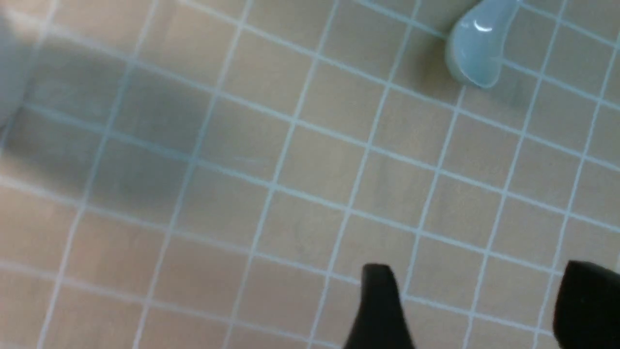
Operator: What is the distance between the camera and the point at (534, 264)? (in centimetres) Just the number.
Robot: 29.4
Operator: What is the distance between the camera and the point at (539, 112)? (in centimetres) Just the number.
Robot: 29.6
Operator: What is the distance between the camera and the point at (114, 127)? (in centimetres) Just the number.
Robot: 24.6
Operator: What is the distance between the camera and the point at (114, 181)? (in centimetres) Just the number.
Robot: 24.6
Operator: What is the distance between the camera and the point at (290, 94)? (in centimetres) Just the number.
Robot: 26.5
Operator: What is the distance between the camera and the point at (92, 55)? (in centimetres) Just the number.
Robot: 24.5
